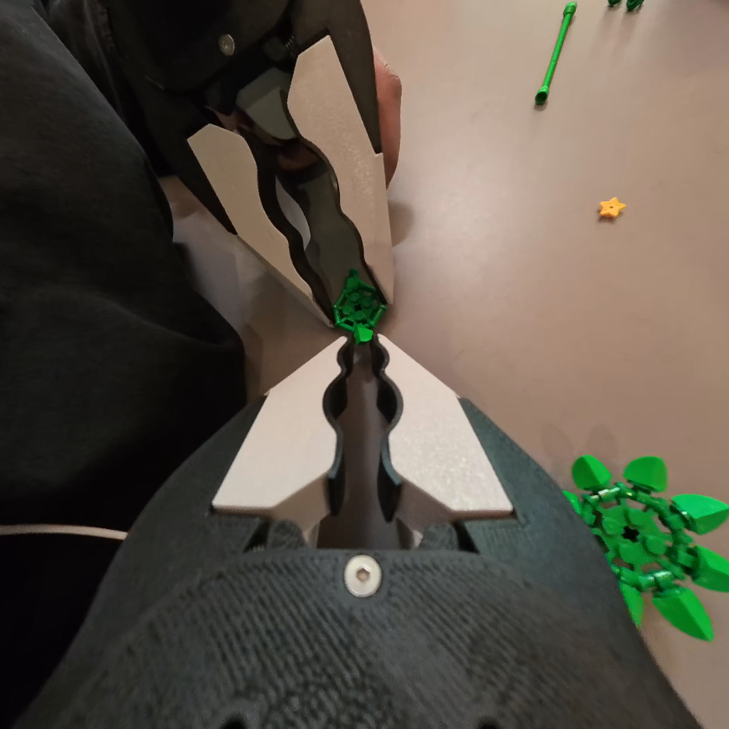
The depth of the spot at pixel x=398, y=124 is 15.2 cm.
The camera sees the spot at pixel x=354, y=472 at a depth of 14.6 cm.
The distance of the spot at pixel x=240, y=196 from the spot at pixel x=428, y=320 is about 10.4 cm.
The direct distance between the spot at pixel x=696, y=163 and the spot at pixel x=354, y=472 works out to 21.1 cm.
